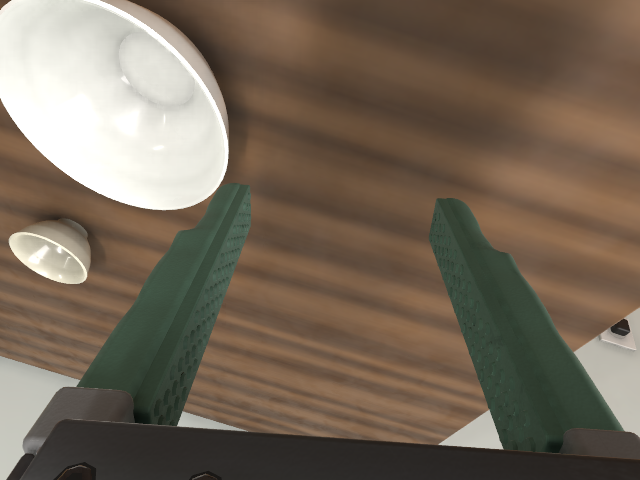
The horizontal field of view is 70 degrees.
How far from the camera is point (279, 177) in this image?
30.5 centimetres

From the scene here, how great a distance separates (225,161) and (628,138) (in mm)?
205

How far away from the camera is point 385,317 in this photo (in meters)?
0.40

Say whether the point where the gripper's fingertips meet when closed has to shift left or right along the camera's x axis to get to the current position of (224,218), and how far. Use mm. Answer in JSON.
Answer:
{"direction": "left", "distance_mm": 37}

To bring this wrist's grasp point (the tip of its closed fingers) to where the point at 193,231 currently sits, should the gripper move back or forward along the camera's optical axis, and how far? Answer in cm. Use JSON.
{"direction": "back", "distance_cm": 3.9}

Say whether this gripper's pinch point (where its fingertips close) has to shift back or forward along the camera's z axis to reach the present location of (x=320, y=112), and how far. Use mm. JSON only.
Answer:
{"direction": "forward", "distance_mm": 94}

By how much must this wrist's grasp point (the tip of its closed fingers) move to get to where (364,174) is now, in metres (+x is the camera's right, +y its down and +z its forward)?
(0.020, -0.031, 0.120)

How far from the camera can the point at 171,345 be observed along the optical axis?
0.295ft

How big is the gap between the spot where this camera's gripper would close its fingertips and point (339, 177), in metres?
0.13

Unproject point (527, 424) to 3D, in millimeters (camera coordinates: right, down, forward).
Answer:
(38, 33, 83)

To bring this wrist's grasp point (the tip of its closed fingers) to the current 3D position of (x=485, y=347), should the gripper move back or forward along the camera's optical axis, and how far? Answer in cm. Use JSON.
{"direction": "back", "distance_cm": 6.3}

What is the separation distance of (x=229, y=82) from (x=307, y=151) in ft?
0.20

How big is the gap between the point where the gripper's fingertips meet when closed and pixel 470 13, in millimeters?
116

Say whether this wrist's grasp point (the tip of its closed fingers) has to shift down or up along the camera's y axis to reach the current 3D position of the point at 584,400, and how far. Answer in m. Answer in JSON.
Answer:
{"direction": "down", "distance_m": 0.039}

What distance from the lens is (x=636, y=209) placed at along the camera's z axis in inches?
10.39

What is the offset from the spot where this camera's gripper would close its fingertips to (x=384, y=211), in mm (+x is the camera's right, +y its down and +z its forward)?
(35, -9, 140)

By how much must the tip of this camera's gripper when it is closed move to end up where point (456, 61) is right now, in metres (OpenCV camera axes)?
(0.059, -0.077, 0.056)

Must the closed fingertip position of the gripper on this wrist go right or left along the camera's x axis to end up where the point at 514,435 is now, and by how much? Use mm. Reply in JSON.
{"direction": "right", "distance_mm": 29}

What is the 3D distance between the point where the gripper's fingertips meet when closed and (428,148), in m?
0.12
